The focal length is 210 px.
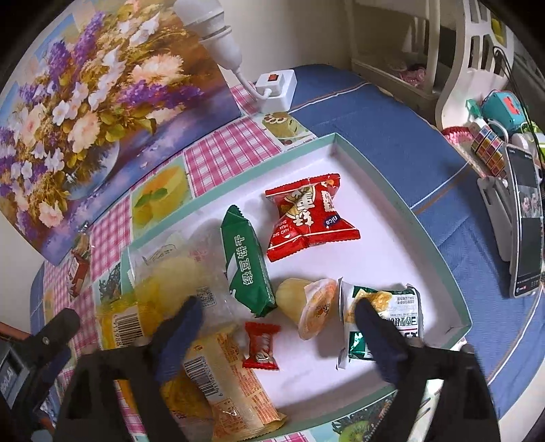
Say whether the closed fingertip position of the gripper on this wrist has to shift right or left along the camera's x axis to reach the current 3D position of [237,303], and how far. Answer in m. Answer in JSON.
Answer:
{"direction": "left", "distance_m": 0.036}

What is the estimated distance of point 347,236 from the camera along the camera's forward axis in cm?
14.9

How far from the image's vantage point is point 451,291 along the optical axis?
0.403 ft

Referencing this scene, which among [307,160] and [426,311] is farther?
[307,160]

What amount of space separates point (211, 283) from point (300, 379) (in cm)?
11.3

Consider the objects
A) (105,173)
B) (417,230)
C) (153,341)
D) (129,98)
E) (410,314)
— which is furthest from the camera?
(105,173)

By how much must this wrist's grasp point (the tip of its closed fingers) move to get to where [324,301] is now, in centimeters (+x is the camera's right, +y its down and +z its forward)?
(3.3, 0.8, 1.2)

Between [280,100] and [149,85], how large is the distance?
20.9cm

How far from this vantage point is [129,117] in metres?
0.23

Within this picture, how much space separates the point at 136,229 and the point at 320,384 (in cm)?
30.3

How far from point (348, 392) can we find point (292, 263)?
0.13m

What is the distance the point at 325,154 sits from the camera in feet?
0.73

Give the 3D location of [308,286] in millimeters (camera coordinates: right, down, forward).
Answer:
(22, 33, 140)

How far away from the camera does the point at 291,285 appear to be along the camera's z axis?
152 mm

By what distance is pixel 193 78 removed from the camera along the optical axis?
0.23 meters

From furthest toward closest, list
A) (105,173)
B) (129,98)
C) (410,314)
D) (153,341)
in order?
(105,173) > (129,98) > (410,314) > (153,341)

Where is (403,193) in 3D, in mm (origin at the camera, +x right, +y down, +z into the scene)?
(135, -49, 189)

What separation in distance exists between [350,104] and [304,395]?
37.5 cm

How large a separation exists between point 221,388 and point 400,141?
323 millimetres

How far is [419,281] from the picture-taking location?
0.15 m

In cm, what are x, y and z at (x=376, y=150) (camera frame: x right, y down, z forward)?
(12.2, -10.8, 21.7)

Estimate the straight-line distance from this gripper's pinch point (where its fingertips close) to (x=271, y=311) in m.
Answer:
0.05

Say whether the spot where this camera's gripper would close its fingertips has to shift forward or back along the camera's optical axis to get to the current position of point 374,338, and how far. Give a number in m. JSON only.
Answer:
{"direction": "back", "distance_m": 0.056}

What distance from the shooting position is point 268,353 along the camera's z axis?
0.482 ft

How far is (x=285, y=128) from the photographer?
264 mm

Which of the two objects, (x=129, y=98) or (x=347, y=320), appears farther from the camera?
(x=129, y=98)
